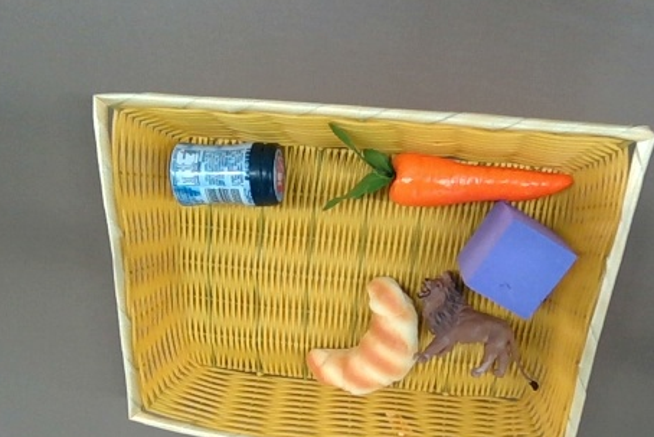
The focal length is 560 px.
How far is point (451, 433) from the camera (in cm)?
50.1
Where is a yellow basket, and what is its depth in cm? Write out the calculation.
Position in the image: (120, 264)
Endpoints: (112, 266), (608, 301)
Size in the image = √((608 - 112)² + (301 - 266)²) = 497 px
Real size ≈ 38.4 cm
Distance from the camera = focal length × real size / size in the image = 560 × 38.4 / 497 = 43.3 cm
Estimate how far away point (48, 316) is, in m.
0.531
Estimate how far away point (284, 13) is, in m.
0.419
